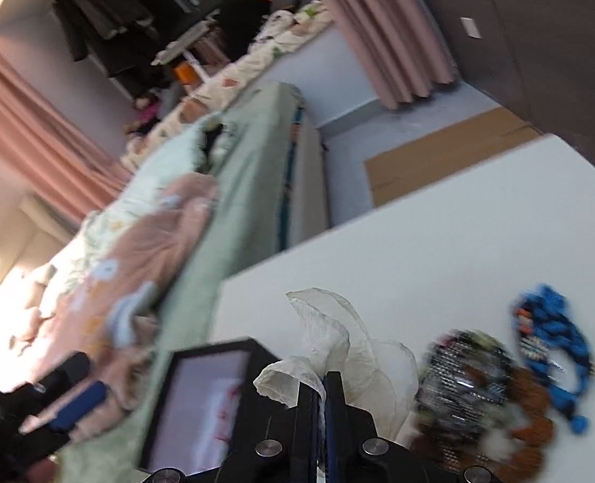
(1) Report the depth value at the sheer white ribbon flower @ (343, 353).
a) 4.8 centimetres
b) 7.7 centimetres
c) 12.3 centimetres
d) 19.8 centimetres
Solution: c
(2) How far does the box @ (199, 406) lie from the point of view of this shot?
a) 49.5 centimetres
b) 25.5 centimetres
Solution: b
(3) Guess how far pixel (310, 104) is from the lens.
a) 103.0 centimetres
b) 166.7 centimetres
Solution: b
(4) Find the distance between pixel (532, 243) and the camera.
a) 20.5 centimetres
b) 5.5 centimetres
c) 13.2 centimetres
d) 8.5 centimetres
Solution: a
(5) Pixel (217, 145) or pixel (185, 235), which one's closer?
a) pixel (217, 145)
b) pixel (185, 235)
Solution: b
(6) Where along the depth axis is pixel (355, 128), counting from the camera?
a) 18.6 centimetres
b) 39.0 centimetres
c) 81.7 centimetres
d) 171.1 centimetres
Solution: d
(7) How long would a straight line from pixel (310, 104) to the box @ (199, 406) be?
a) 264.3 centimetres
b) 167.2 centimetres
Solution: b
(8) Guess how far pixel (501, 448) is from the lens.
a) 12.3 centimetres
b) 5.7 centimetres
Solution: a
